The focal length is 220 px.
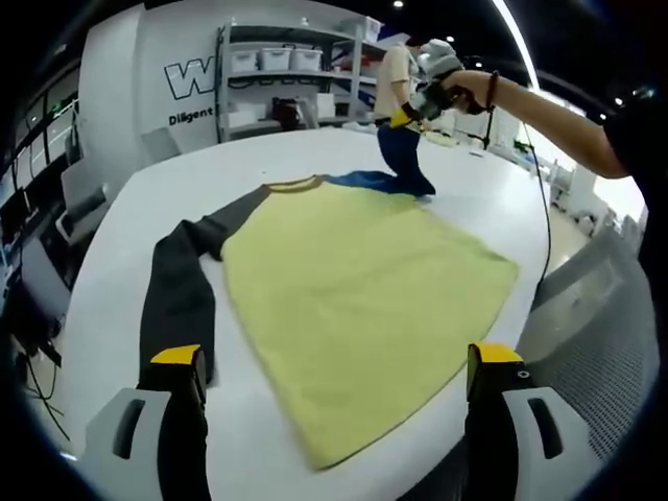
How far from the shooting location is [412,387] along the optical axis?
0.148 meters

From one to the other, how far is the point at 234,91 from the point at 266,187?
2454 mm

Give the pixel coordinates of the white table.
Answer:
(104, 261)

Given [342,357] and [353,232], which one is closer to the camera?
[342,357]

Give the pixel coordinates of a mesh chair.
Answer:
(595, 344)

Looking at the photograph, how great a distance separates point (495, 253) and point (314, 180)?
37.5cm

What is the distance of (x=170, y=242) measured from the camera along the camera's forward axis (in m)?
0.244

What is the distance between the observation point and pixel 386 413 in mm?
132

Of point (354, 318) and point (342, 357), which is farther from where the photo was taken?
point (354, 318)

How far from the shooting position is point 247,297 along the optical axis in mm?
211

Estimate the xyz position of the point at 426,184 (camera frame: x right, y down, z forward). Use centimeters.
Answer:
(18.6, -14.1, 43.1)

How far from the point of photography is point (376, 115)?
142.9 centimetres

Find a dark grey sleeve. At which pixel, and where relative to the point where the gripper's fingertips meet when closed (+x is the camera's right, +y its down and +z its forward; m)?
[183, 292], offset (-0.171, -0.003, 0.075)

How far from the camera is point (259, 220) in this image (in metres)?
0.320

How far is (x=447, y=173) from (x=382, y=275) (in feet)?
1.809

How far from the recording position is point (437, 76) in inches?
9.90

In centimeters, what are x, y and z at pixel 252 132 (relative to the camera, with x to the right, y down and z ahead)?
(-95.5, -130.1, 205.4)

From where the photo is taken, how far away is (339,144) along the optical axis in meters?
0.788

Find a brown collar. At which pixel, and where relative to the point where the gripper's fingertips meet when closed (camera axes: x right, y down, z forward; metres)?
(297, 187), offset (-0.078, -0.174, 0.293)

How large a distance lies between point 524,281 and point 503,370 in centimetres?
28.6

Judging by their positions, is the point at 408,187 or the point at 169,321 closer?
the point at 169,321
